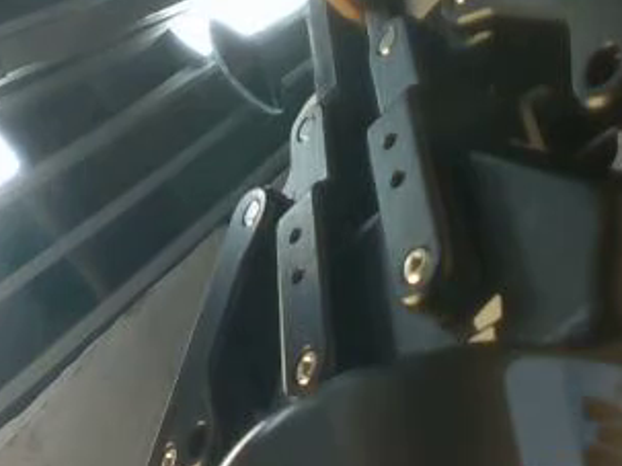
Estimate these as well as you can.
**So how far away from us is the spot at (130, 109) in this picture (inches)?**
Approximately 124.9 in

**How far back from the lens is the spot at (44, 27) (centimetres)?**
Approximately 293.7 cm

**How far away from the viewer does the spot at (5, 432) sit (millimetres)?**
Approximately 2418 mm

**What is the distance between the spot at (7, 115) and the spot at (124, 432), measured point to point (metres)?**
Approximately 0.770 m

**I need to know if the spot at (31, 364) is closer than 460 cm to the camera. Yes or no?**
Yes

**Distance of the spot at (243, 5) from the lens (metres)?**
Approximately 3.771 m

